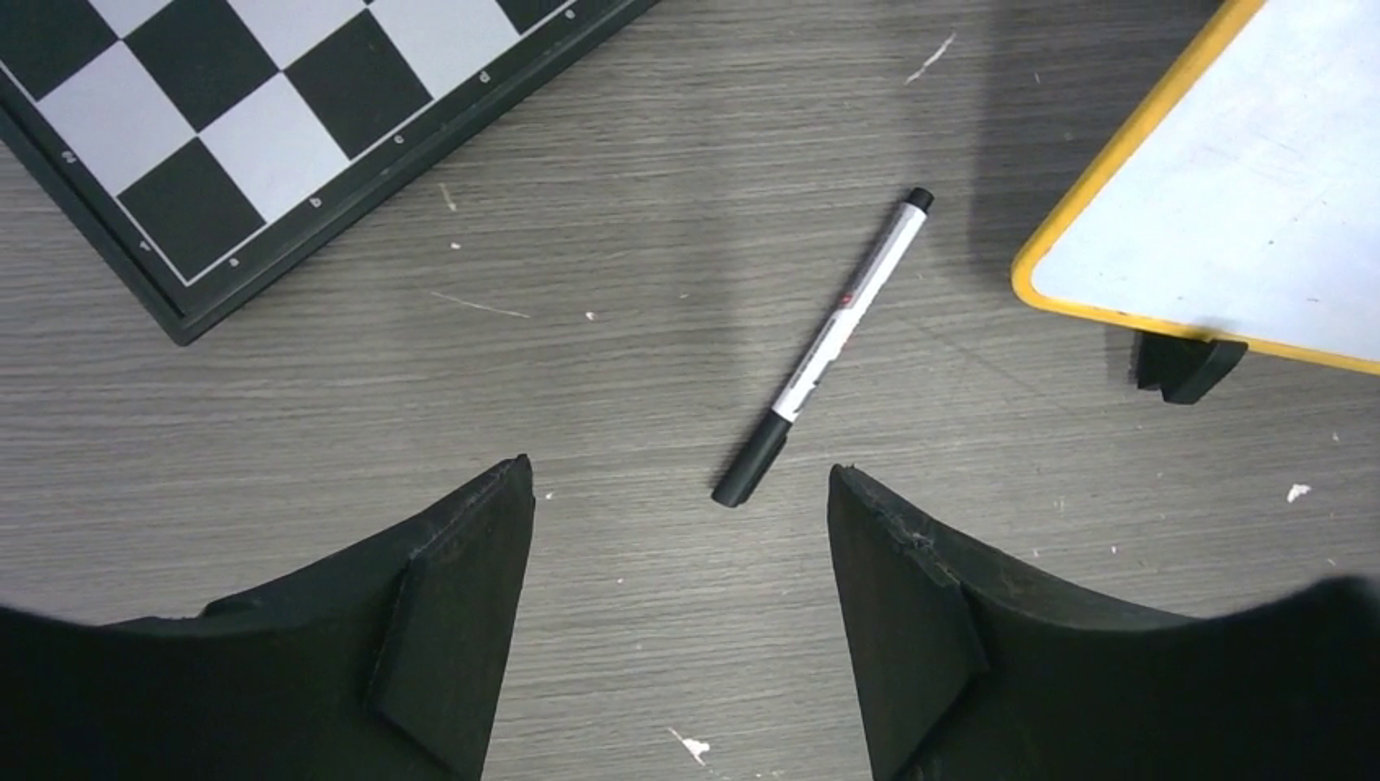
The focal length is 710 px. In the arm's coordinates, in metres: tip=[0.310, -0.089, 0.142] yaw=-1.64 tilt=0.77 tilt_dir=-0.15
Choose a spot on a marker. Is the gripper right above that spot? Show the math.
Marker: pixel (759, 451)
Where the gripper would land: (659, 406)
Offset right in the picture ≈ 0.038 m
Offset up in the picture ≈ -0.016 m
Picture right, in the arm's axes = (cos(yaw), sin(yaw)) = (cos(-1.64), sin(-1.64)) = (-0.069, -0.998)
Picture up, in the arm's axes = (-sin(yaw), cos(yaw)) = (0.998, -0.069)
Move = offset right × picture right + offset up × picture up = 0.038 × (-0.069, -0.998) + (-0.016) × (0.998, -0.069) = (-0.019, -0.037) m
Goal = tip + move = (0.310, -0.089) + (-0.019, -0.037) = (0.291, -0.126) m
Length of the move = √((-0.019)² + (-0.037)²) = 0.042 m
Lined up (within 0.02 m)? 0.042 ≥ 0.02, so no
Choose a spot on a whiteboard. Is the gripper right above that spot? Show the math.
Whiteboard: pixel (1219, 243)
Where the gripper would land: (659, 406)
Offset right in the picture ≈ 0.176 m
Offset up in the picture ≈ 0.058 m
Picture right, in the arm's axes = (cos(yaw), sin(yaw)) = (cos(-1.64), sin(-1.64)) = (-0.069, -0.998)
Picture up, in the arm's axes = (-sin(yaw), cos(yaw)) = (0.998, -0.069)
Move = offset right × picture right + offset up × picture up = 0.176 × (-0.069, -0.998) + 0.058 × (0.998, -0.069) = (0.046, -0.180) m
Goal = tip + move = (0.310, -0.089) + (0.046, -0.180) = (0.356, -0.269) m
Length of the move = √(0.046² + (-0.180)²) = 0.186 m
Lined up (within 0.02 m)? 0.186 ≥ 0.02, so no
